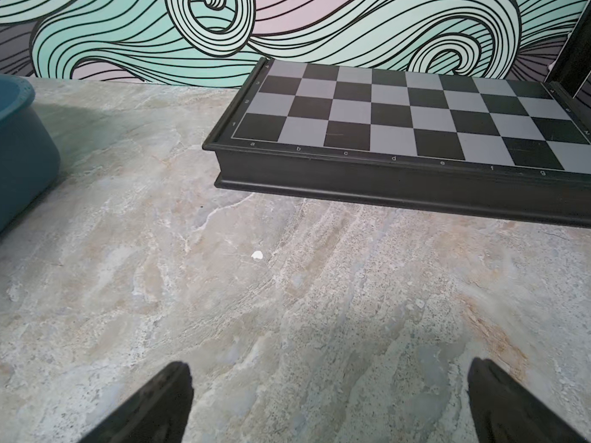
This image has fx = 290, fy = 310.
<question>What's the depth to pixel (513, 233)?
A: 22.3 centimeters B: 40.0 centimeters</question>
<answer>A: 22.3 centimeters</answer>
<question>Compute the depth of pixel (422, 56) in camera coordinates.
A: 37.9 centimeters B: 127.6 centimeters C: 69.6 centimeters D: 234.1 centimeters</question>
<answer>A: 37.9 centimeters</answer>
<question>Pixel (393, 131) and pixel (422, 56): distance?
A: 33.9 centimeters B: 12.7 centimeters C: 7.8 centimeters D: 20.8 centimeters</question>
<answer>D: 20.8 centimeters</answer>
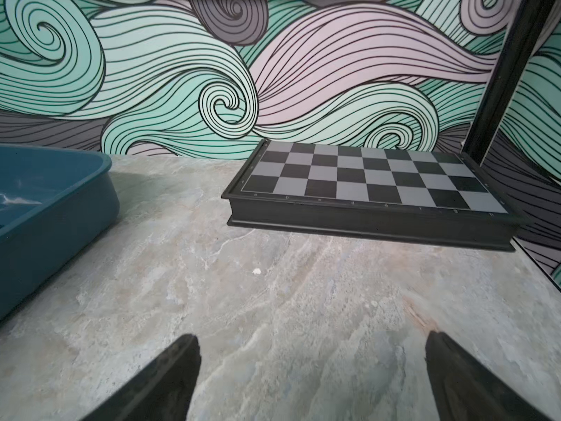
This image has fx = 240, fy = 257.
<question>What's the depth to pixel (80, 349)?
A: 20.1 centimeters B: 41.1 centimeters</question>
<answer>A: 20.1 centimeters</answer>
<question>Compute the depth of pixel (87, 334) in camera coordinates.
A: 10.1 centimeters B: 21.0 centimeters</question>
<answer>B: 21.0 centimeters</answer>
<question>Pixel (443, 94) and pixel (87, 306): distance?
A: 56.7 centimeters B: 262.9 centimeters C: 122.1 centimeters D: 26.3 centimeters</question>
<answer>A: 56.7 centimeters</answer>
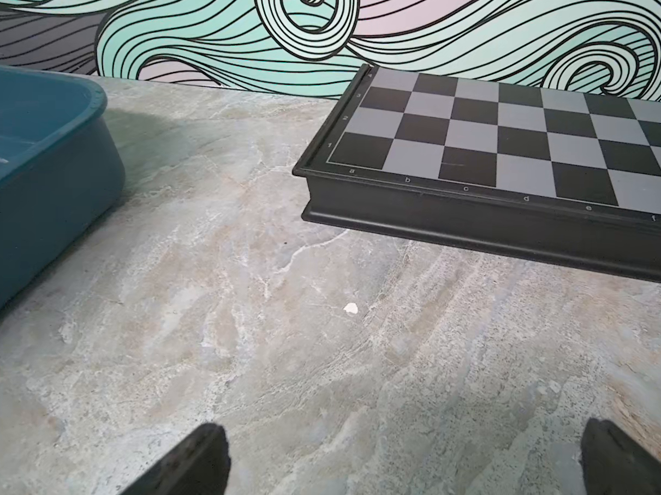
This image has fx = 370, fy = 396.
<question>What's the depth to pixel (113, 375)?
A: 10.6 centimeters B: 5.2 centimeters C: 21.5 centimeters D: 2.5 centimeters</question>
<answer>C: 21.5 centimeters</answer>
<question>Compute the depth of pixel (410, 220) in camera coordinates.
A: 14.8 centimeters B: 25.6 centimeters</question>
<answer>B: 25.6 centimeters</answer>
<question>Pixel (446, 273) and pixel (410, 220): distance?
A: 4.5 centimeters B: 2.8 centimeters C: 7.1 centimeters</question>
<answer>A: 4.5 centimeters</answer>
